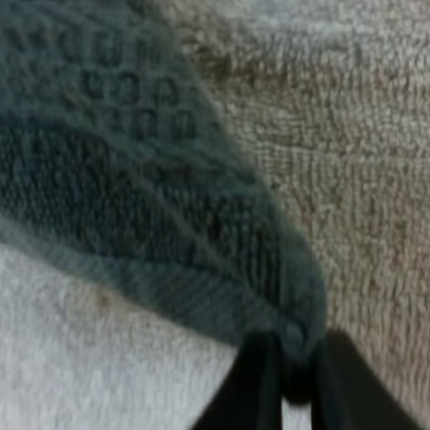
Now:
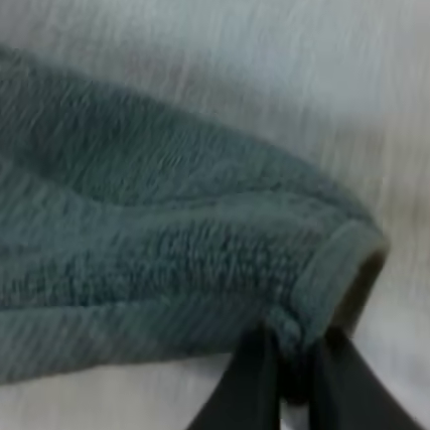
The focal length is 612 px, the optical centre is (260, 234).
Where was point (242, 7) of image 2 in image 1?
out of view
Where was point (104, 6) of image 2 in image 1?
out of view
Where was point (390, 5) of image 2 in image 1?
out of view
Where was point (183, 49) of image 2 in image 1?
out of view
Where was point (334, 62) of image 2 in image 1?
out of view
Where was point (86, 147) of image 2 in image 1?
out of view
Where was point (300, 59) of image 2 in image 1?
out of view
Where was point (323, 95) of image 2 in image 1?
out of view
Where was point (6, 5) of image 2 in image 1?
out of view
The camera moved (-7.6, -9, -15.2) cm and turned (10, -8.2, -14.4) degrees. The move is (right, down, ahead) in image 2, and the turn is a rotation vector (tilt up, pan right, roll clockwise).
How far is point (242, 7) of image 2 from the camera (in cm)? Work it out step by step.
Same point in image 1: out of view, so can't triangulate
Depth ~ 32.1 cm
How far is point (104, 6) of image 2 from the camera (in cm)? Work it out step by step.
Same point in image 1: out of view, so can't triangulate
Depth ~ 33.1 cm
